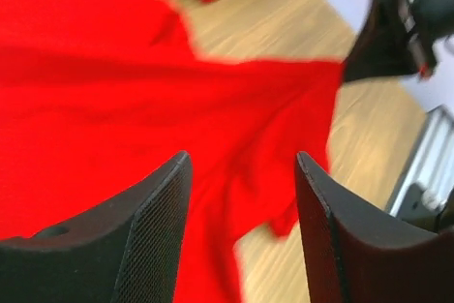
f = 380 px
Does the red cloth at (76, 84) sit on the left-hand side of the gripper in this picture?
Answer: Yes.
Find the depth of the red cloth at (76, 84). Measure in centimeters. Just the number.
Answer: 37.4
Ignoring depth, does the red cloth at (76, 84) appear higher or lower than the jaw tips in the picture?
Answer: Higher.
